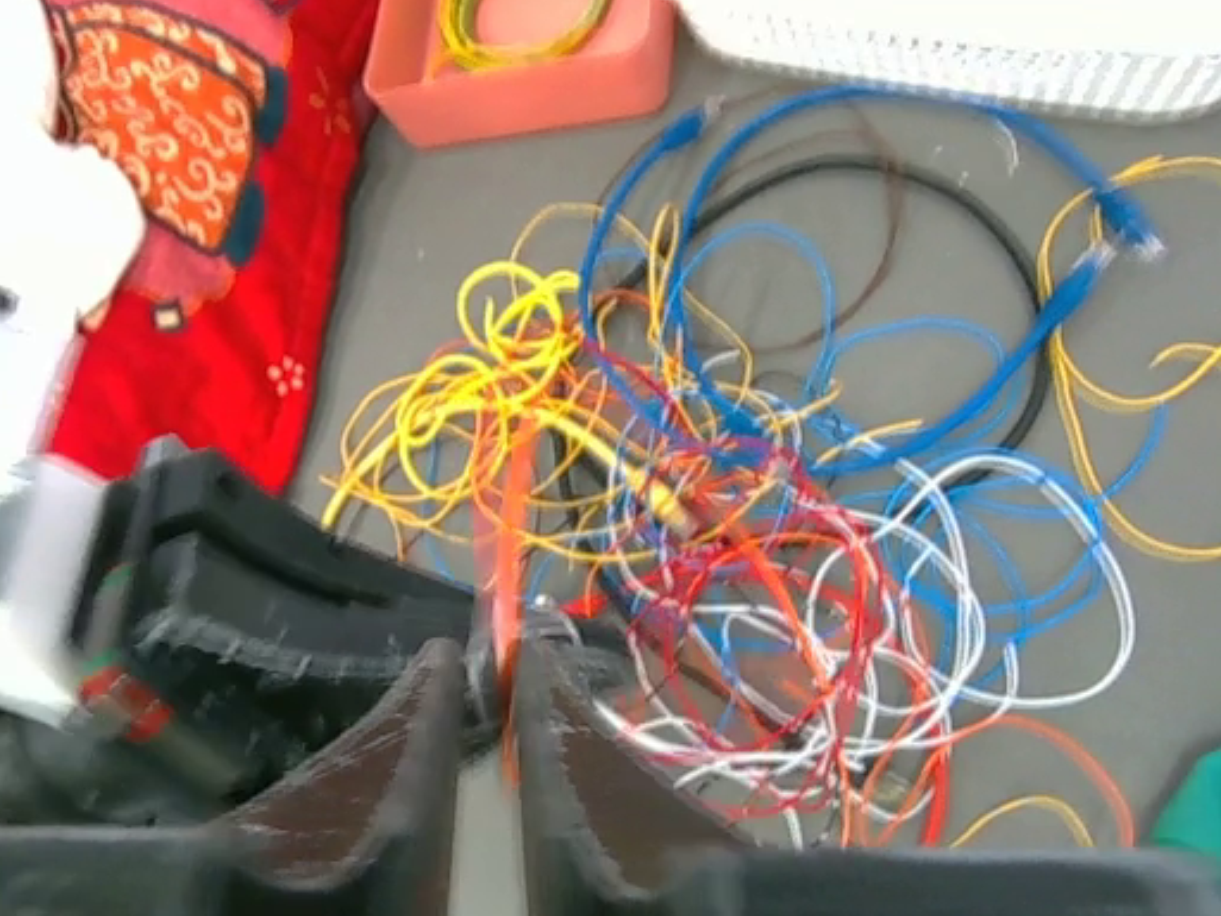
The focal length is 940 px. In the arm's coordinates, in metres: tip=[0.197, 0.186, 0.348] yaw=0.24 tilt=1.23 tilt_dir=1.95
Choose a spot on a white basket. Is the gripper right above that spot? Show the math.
White basket: at (1074, 34)
Going straight down, the gripper lands at: (763, 786)
Error right in the image ≈ 0.171 m
Error up in the image ≈ 0.302 m
Image right, in the arm's axes = (cos(yaw), sin(yaw)) = (cos(0.24), sin(0.24)) = (0.971, 0.238)
Image up, in the arm's axes = (-sin(yaw), cos(yaw)) = (-0.238, 0.971)
Move = error right × image right + error up × image up = 0.171 × (0.971, 0.238) + 0.302 × (-0.238, 0.971) = (0.094, 0.334) m
Goal = tip + move = (0.197, 0.186) + (0.094, 0.334) = (0.291, 0.520) m
Distance to move = √(0.094² + 0.334²) = 0.347 m
Lined up (within 0.02 m)? 0.347 ≥ 0.02, so no
